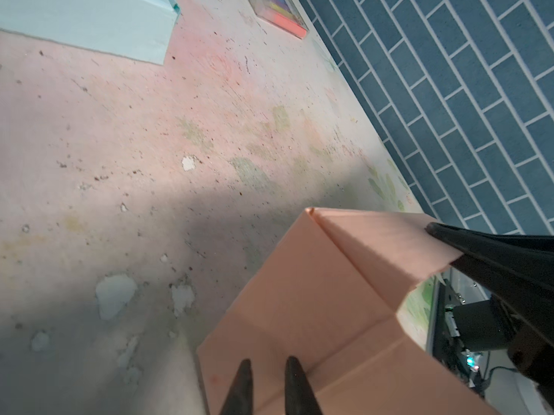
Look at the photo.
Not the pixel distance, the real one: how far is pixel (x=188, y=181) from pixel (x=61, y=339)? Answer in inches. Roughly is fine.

4 inches

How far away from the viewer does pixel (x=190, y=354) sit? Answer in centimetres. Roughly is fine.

14 centimetres

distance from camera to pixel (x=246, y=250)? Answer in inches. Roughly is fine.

8 inches

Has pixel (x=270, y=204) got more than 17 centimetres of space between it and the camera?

yes

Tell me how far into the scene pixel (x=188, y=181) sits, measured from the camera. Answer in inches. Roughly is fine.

7 inches

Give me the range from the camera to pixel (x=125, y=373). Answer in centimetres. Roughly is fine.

11 centimetres

